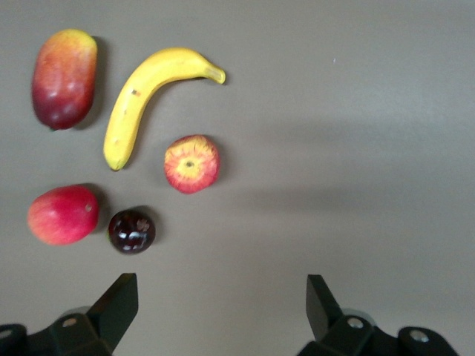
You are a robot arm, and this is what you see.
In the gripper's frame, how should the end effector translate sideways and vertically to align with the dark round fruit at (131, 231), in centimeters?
13 centimeters left / 2 centimeters down

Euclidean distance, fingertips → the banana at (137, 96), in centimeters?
About 27 centimeters

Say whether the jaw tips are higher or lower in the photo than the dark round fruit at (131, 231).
Lower

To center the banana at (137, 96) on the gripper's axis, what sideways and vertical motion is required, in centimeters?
11 centimeters left / 15 centimeters up

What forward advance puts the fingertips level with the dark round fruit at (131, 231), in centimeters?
About 20 centimeters

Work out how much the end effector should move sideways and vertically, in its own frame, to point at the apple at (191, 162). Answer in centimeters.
5 centimeters left / 7 centimeters up

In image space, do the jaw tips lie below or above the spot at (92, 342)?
Above

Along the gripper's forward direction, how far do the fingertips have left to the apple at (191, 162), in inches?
About 7 inches

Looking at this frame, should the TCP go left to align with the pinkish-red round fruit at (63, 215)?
Yes

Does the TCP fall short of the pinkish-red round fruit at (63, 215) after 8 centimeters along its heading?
Yes

